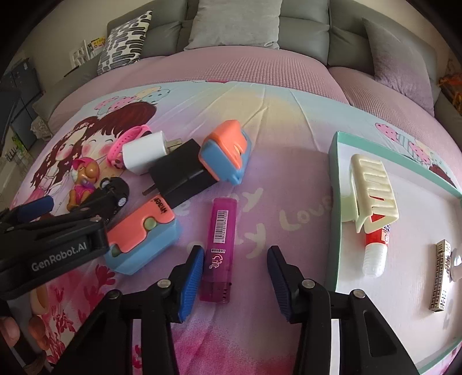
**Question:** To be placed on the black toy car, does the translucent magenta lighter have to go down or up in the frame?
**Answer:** up

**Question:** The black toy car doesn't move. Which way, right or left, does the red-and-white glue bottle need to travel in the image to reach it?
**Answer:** left

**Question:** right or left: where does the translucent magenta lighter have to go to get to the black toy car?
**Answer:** left

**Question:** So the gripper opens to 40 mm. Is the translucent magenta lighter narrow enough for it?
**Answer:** yes

